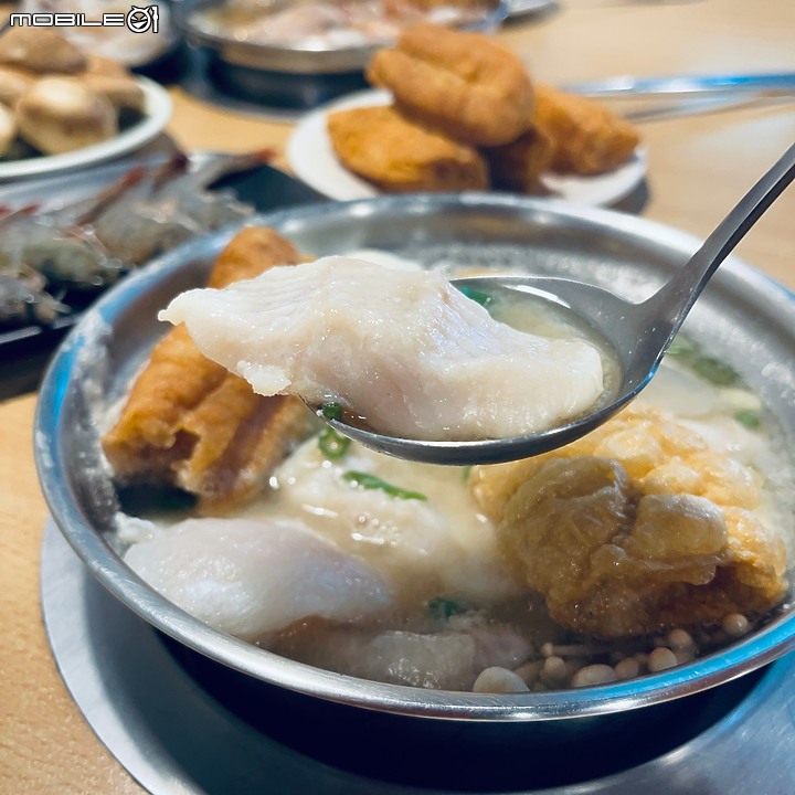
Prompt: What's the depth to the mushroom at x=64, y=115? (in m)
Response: 0.49 m

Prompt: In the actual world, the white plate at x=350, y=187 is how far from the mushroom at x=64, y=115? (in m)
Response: 0.12 m

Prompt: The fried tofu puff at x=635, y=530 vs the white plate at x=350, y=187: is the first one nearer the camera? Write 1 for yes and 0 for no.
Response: 1

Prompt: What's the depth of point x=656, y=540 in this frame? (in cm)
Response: 29 cm

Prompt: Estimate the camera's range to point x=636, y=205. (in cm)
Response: 50 cm

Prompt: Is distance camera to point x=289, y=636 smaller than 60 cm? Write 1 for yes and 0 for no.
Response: 1

